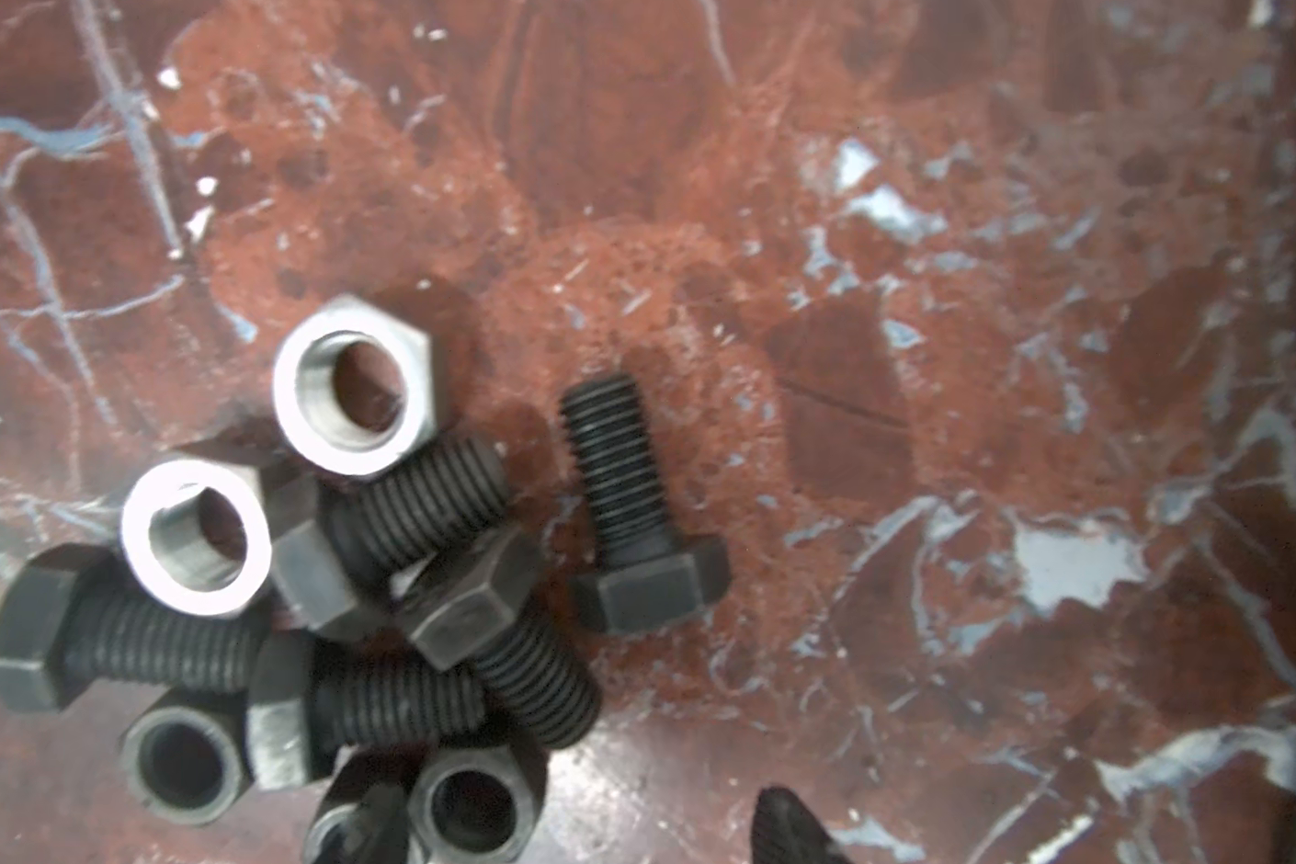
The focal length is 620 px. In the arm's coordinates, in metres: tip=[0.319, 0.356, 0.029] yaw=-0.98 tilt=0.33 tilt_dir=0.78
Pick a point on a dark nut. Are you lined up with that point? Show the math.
Dark nut: at (477, 802)
Spot straight below the gripper: (571, 743)
Offset right in the picture ≈ -0.016 m
Offset up in the picture ≈ -0.007 m
Picture right, in the arm's axes = (cos(yaw), sin(yaw)) = (cos(-0.98), sin(-0.98)) = (0.557, -0.830)
Picture up, in the arm's axes = (-sin(yaw), cos(yaw)) = (0.830, 0.557)
Move = offset right × picture right + offset up × picture up = -0.016 × (0.557, -0.830) + (-0.007) × (0.830, 0.557) = (-0.015, 0.009) m
Target = tip + move = (0.319, 0.356) + (-0.015, 0.009) = (0.304, 0.365) m
Distance to move = √((-0.015)² + 0.009²) = 0.017 m
Lined up (within 0.02 m)? 0.017 < 0.02, so yes
